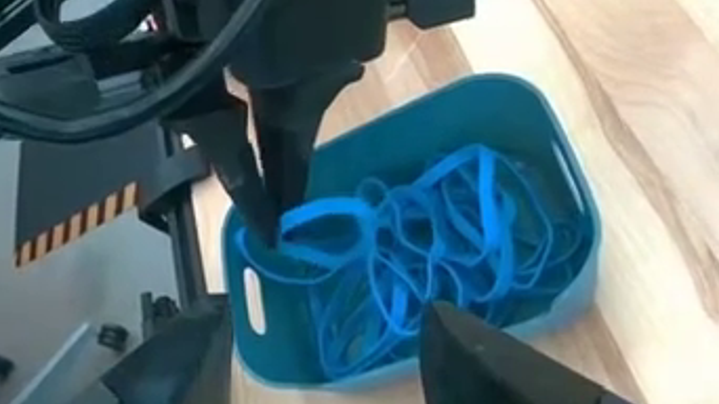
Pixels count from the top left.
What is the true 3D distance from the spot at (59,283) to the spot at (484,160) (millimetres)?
1604
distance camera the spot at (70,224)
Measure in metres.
1.73
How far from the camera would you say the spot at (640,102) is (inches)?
13
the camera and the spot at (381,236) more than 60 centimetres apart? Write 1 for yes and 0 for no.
0
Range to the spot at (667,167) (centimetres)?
31
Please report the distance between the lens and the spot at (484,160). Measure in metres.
0.29
